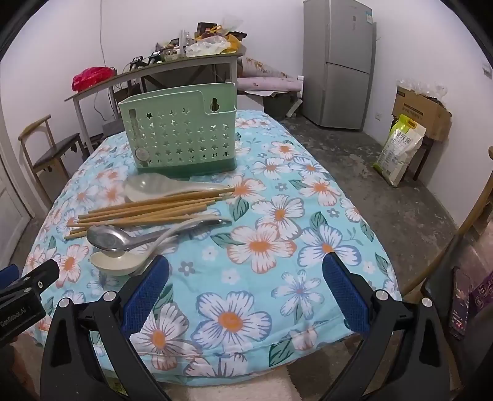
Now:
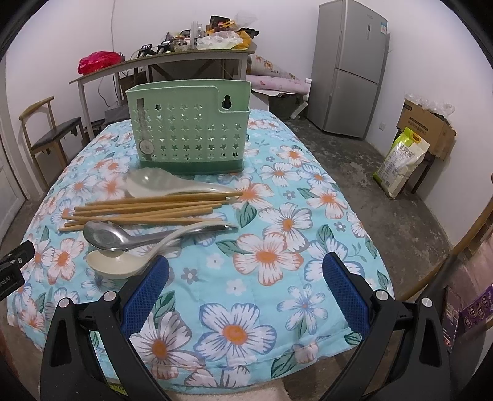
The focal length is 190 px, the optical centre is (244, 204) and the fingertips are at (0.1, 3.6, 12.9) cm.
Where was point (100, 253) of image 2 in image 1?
[103, 254]
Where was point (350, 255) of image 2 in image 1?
[345, 239]
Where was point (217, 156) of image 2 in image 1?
[210, 156]
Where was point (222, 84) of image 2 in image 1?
[207, 87]
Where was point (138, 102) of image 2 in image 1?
[131, 112]
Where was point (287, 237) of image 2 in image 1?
[280, 227]
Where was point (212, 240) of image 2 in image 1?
[207, 234]
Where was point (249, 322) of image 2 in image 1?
[244, 309]
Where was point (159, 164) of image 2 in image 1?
[155, 170]
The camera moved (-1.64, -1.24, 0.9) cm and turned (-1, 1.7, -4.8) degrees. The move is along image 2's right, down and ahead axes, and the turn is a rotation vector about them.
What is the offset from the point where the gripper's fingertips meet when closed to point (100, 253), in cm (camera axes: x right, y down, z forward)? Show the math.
Same point in image 1: (103, 254)
Lens distortion: too large to triangulate
Estimated depth ≈ 15.6 cm
Right of the camera ≈ -15.4 cm
Down from the camera ≈ 5.3 cm
Offset = (right, down, depth) - fingertips = (-15.4, 5.3, 15.6) - (0.1, 3.6, 12.9) = (-15.5, 1.7, 2.7) cm
Between the fingers? no
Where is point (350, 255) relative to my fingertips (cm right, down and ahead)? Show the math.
Same point in image 1: (345, 239)
Lens distortion: too large to triangulate
Estimated depth ≈ 19.5 cm
Right of the camera ≈ 12.6 cm
Down from the camera ≈ 6.1 cm
Offset = (right, down, depth) - fingertips = (12.6, 6.1, 19.5) - (0.1, 3.6, 12.9) = (12.5, 2.5, 6.6) cm
Between the fingers? no
